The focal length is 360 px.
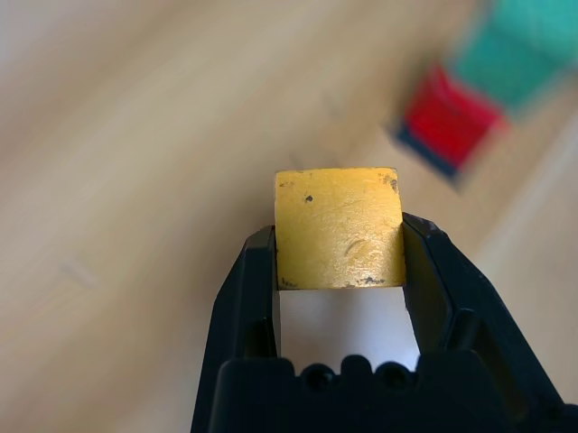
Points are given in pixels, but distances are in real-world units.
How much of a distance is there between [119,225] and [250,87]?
4.31 inches

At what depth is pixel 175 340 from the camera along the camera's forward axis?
173 mm

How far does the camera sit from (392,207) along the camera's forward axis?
4.57 inches

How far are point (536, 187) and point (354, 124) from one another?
111 mm

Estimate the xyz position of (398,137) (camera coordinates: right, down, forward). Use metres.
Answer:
(0.063, -0.048, 0.208)

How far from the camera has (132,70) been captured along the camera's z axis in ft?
0.709

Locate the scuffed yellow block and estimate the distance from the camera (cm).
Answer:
[340, 227], 11.5 cm

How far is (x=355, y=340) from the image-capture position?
176 millimetres

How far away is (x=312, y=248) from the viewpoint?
0.113m

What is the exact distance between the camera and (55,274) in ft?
0.590

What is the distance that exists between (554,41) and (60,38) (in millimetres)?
261

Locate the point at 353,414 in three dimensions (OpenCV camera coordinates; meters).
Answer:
(0.010, 0.030, 0.054)

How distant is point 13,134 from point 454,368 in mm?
243

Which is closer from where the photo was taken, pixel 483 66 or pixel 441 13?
pixel 483 66

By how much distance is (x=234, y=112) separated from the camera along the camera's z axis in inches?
8.29

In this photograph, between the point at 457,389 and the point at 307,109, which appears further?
the point at 307,109

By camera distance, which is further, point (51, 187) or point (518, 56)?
point (51, 187)

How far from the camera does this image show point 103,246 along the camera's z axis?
18.5cm
